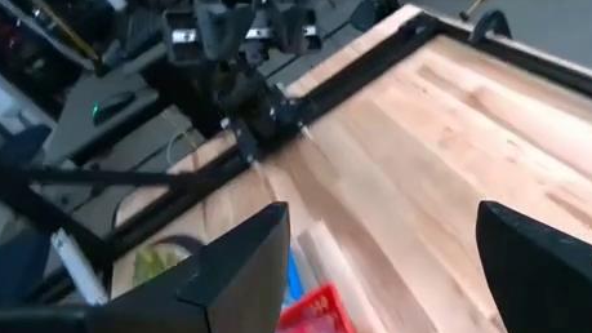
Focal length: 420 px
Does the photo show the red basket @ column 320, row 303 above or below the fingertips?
below
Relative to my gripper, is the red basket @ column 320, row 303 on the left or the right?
left
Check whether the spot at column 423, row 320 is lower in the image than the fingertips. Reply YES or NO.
YES
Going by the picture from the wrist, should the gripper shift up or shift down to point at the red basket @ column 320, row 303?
down
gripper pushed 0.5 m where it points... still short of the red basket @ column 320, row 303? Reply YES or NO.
NO
